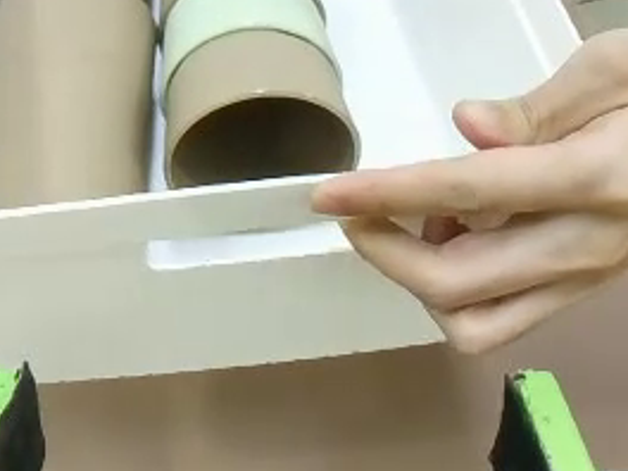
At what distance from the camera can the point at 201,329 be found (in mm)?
341

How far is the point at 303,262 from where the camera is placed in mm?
303

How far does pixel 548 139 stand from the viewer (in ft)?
0.85

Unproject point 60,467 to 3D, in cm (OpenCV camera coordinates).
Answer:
(-14.7, 14.1, 48.2)

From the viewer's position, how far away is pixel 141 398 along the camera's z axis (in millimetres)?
512

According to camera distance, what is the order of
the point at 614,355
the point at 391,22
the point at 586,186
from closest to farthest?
the point at 586,186 → the point at 391,22 → the point at 614,355

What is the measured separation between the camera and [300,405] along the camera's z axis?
0.52 meters

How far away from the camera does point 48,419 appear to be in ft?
1.64

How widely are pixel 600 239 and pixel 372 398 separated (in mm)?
297

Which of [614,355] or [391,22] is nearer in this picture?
[391,22]

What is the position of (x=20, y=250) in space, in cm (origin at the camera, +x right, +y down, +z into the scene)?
(-9.8, 0.6, 27.5)

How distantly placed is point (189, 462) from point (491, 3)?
308 millimetres

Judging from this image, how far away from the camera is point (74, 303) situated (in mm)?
308

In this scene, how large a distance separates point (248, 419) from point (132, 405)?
71 mm

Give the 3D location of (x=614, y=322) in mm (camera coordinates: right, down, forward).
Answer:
(208, 62, 565)

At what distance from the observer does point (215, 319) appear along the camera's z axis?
0.33 m

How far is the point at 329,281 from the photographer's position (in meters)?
0.32

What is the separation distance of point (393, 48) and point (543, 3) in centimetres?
14.1

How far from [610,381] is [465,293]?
13.13 inches

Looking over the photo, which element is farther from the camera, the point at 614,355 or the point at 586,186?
the point at 614,355

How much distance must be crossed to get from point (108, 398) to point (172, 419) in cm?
4.2

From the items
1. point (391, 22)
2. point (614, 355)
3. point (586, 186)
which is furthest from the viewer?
point (614, 355)
